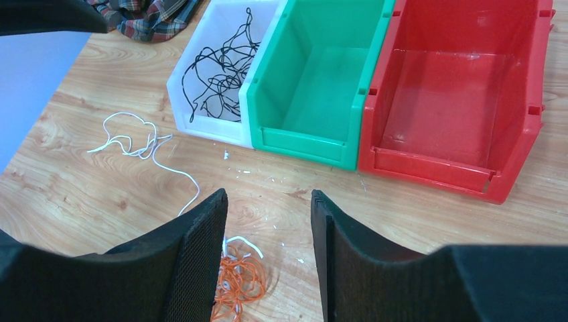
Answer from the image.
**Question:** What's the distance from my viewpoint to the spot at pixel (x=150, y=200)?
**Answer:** 396 millimeters

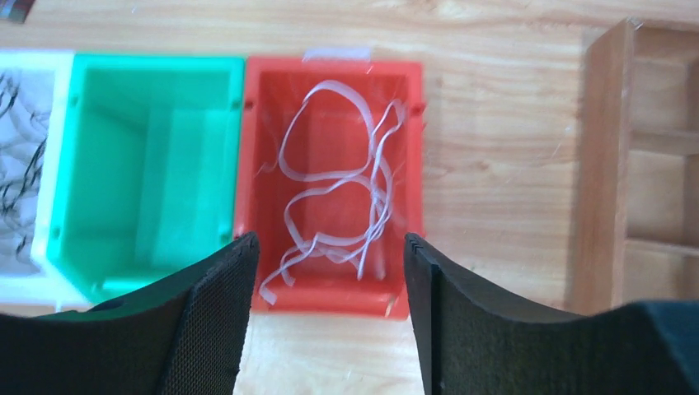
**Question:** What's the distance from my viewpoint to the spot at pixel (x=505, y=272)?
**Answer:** 295 millimeters

